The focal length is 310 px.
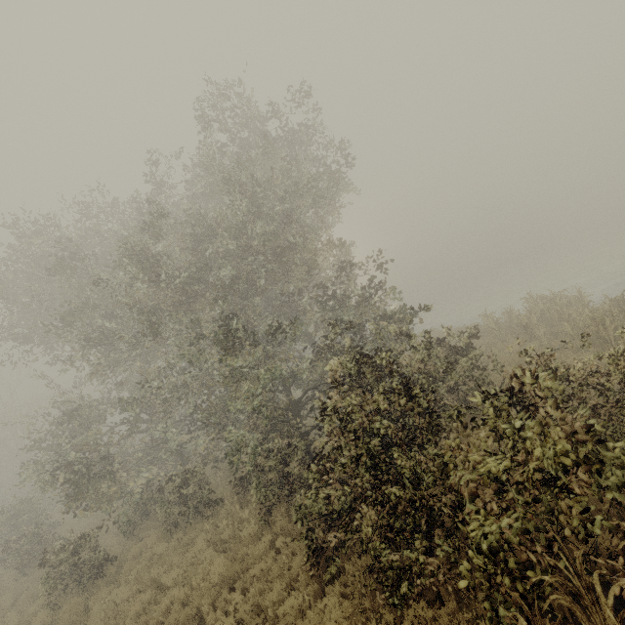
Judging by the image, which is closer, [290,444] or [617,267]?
[290,444]

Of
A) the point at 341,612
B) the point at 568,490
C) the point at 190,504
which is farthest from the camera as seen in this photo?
the point at 190,504

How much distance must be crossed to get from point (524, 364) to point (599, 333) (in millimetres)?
3169

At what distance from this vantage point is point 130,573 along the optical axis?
37.5 ft

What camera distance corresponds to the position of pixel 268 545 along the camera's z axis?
930cm

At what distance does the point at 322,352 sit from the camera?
11.7 m

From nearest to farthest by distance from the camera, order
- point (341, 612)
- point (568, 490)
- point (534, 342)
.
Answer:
1. point (568, 490)
2. point (341, 612)
3. point (534, 342)

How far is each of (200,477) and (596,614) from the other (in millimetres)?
13237

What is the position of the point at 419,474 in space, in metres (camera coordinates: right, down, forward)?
(1.98, 3.00, 5.80)

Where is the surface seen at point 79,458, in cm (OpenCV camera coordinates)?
(-986, 618, 1323)

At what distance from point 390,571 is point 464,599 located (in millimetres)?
1377

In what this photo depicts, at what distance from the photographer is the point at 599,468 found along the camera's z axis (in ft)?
14.8

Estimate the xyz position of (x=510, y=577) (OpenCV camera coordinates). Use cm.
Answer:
(296, 396, 467)

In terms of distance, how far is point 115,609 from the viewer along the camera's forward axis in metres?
10.0

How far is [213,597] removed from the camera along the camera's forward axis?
8.31 meters

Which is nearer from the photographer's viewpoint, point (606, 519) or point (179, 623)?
point (606, 519)

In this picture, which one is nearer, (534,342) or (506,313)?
(534,342)

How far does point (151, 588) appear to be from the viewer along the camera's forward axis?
1019 cm

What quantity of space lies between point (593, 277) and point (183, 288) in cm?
3088

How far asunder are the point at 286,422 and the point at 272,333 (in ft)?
16.4

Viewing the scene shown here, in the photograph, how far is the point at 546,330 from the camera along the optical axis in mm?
16188

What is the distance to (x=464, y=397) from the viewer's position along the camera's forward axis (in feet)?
40.0

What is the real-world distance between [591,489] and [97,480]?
15955 mm
